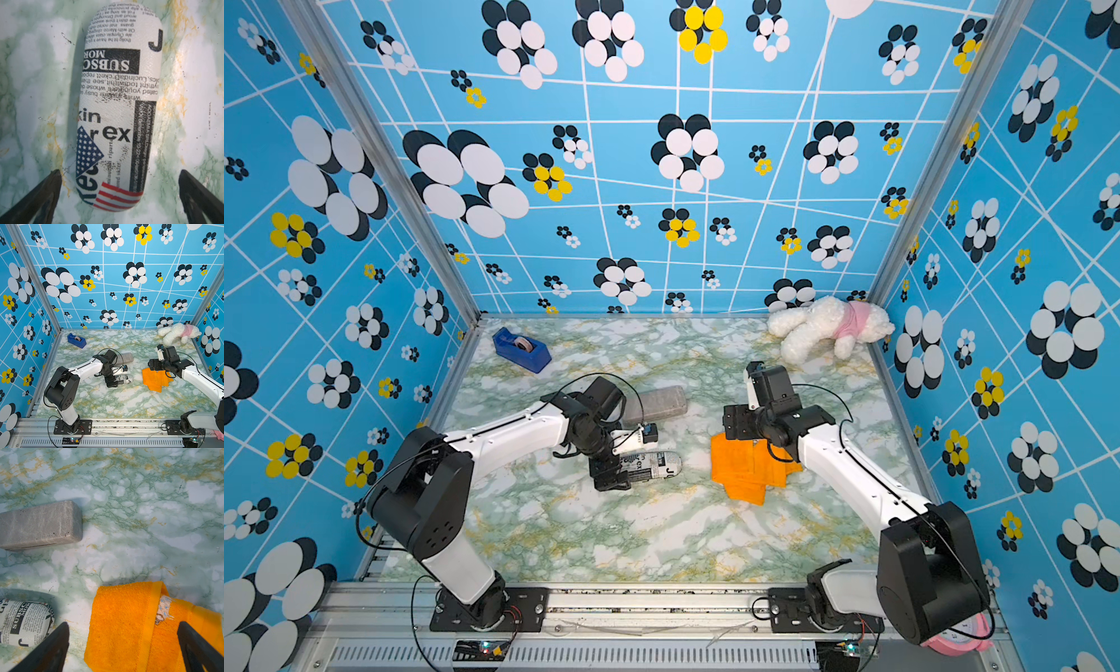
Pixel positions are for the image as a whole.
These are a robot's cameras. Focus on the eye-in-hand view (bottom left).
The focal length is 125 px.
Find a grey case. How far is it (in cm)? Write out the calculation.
Location: (39, 525)
Edge pixels: (35, 506), (41, 546)
Apparent size = sqrt((41 - 35)**2 + (546 - 506)**2) = 40 px
Actual size ~ 7.2 cm
Distance from the camera = focal length * actual size / apparent size = 125 * 7.2 / 40 = 22.5 cm
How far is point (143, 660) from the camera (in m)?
0.16
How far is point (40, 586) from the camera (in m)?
0.24
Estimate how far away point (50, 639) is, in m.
0.07
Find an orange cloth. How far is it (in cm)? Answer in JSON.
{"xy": [124, 622], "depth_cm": 17.1}
